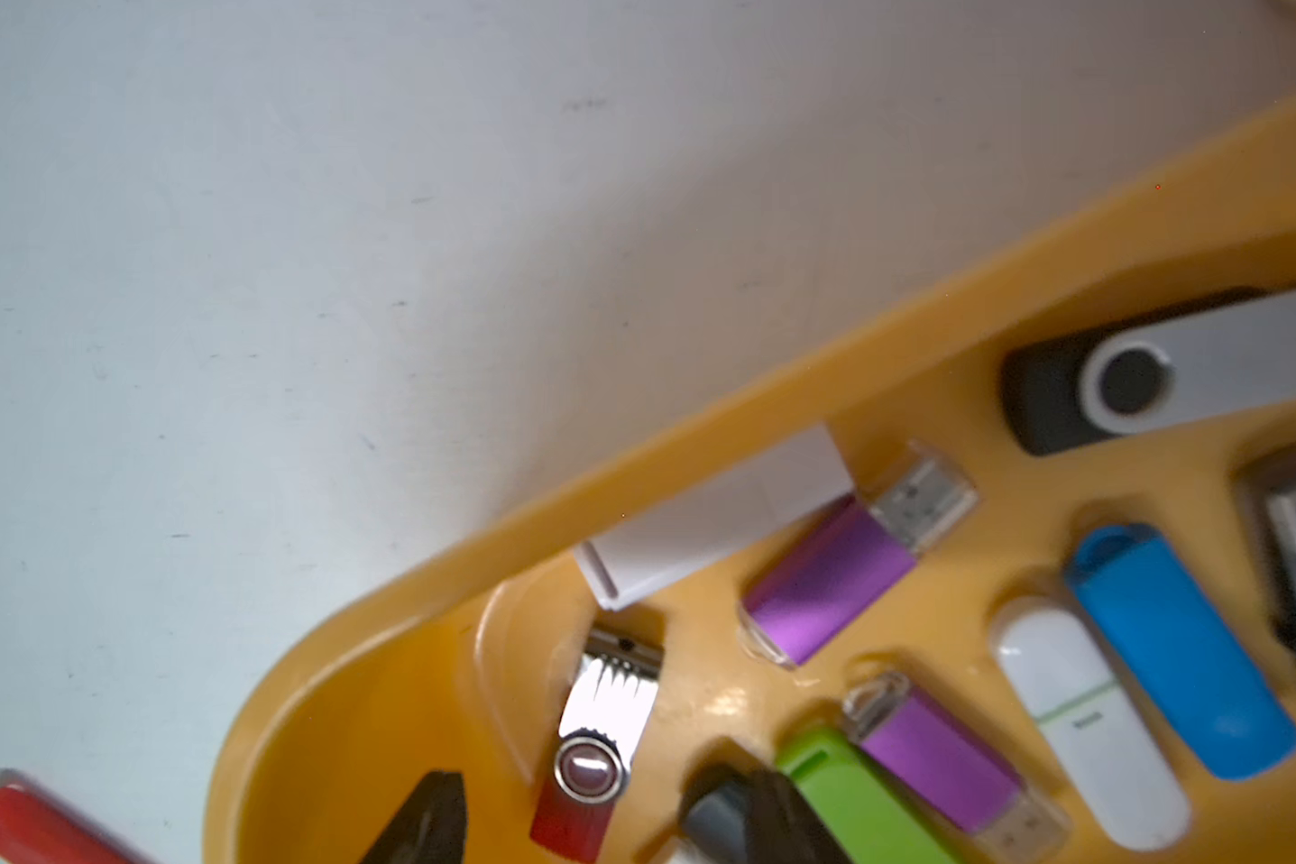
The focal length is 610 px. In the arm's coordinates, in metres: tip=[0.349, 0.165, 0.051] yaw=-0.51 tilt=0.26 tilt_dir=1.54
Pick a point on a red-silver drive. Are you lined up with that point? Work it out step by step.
Red-silver drive: pixel (599, 749)
Going straight down, the gripper lands at: (610, 675)
Gap right in the image ≈ -0.002 m
Gap up in the image ≈ -0.017 m
Image right, in the arm's axes = (cos(yaw), sin(yaw)) = (cos(-0.51), sin(-0.51)) = (0.873, -0.488)
Image up, in the arm's axes = (-sin(yaw), cos(yaw)) = (0.488, 0.873)
Move = gap right · image right + gap up · image up = -0.002 · (0.873, -0.488) + (-0.017) · (0.488, 0.873) = (-0.010, -0.014) m
Target = tip + move = (0.349, 0.165) + (-0.010, -0.014) = (0.339, 0.151) m
Length of the move = √((-0.010)² + (-0.014)²) = 0.017 m
Lined up (within 0.02 m)? 0.017 < 0.02, so yes
